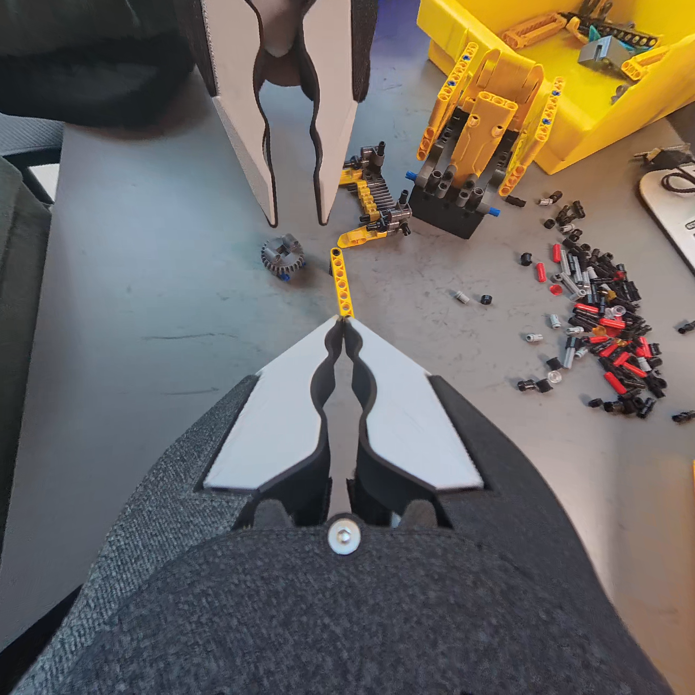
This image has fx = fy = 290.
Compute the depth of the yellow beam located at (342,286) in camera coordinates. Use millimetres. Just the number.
191
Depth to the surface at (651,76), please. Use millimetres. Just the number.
185
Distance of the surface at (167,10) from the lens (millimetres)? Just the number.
213
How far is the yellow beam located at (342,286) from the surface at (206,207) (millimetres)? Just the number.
129
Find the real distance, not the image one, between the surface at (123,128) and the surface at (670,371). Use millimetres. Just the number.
465
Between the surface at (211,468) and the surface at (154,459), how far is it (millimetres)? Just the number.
130
